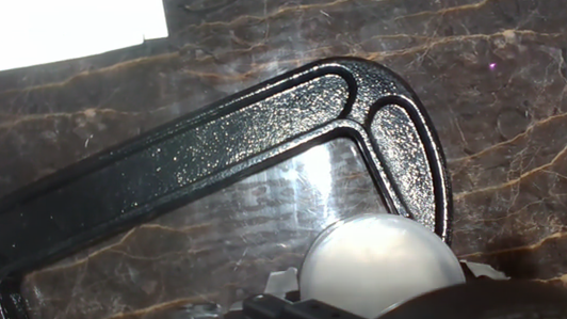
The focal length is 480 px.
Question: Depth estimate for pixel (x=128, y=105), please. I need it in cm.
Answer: Pixel (x=128, y=105) sits about 30 cm away.

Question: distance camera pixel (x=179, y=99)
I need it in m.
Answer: It's roughly 0.30 m from the lens.

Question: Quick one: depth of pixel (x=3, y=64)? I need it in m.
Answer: Roughly 0.30 m.

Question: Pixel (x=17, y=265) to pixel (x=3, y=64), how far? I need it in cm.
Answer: Estimated: 12 cm.

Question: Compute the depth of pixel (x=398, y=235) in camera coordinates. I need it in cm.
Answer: Approximately 20 cm.

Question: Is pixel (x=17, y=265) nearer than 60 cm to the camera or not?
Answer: Yep

